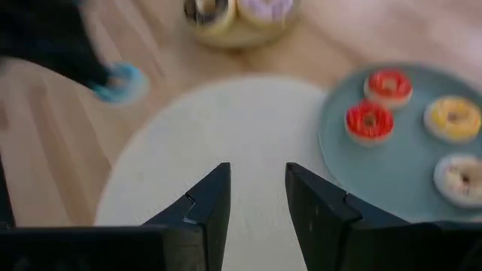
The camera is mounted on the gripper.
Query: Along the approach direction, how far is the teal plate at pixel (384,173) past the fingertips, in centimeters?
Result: 13.2 cm.
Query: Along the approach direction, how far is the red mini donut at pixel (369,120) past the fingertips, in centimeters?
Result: 16.4 cm.
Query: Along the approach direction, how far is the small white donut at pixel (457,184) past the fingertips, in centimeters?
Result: 10.3 cm.
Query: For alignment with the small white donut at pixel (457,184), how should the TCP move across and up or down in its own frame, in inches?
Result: Right 7.7 in, down 2.8 in.
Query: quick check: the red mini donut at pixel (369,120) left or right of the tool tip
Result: Right.
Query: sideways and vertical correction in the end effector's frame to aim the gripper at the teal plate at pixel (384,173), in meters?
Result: Right 0.143 m, down 0.074 m.
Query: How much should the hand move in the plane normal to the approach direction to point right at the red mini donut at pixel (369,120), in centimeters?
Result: Right 13.3 cm, down 2.5 cm.
